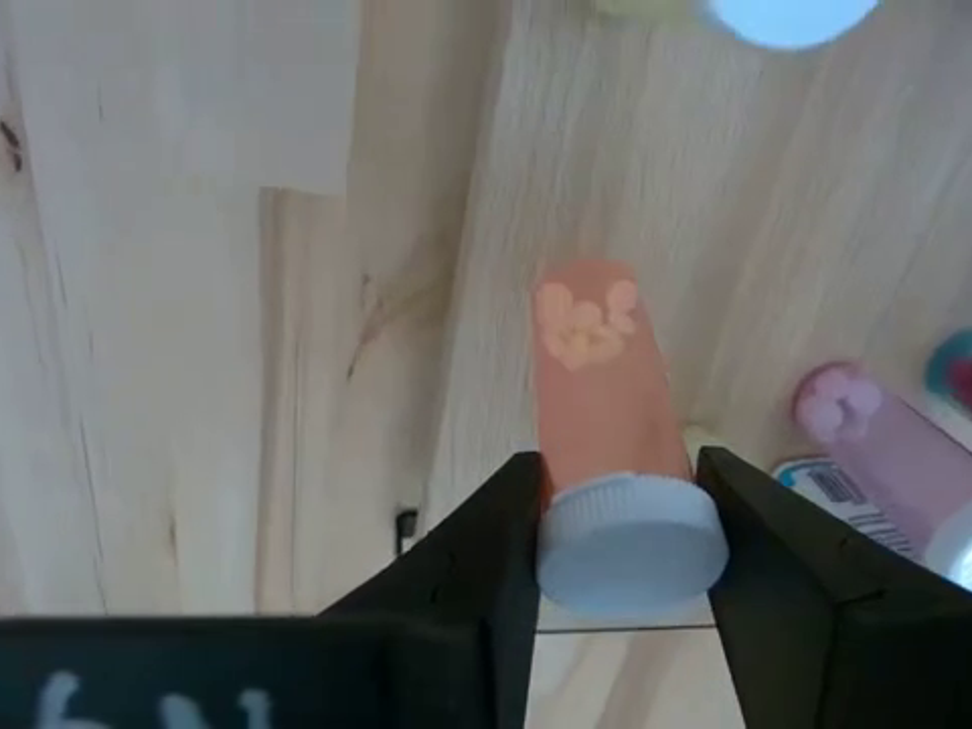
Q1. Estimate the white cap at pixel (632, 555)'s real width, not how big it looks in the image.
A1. I'd estimate 24 mm.

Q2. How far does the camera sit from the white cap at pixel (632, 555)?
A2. It's about 86 mm away.

